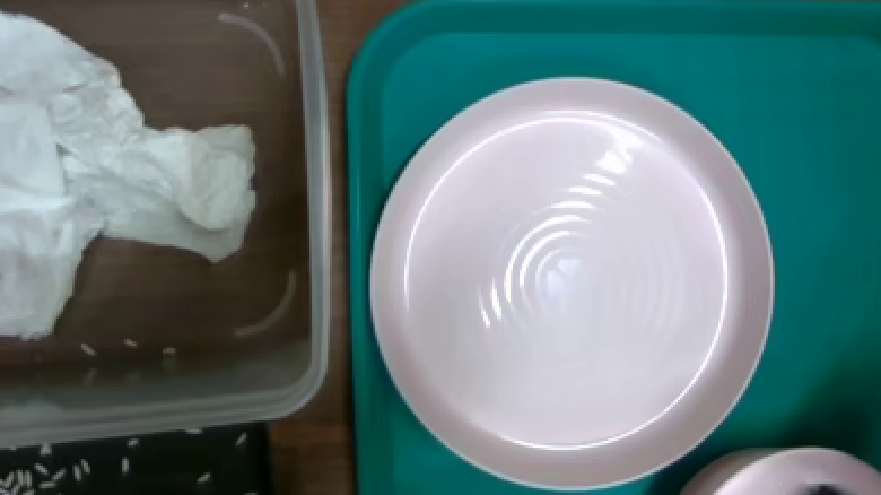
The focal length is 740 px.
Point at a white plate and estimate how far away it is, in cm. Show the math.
Pixel: (574, 258)
Edge pixels: (571, 80), (571, 487)
Span in the image = 487 - 80 = 407 px
Physical span ≈ 18.6 cm
Distance = focal length · physical span / span in the image = 740 · 18.6 / 407 = 33.8 cm
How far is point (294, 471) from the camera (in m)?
0.337
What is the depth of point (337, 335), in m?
0.338
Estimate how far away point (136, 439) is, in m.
0.324
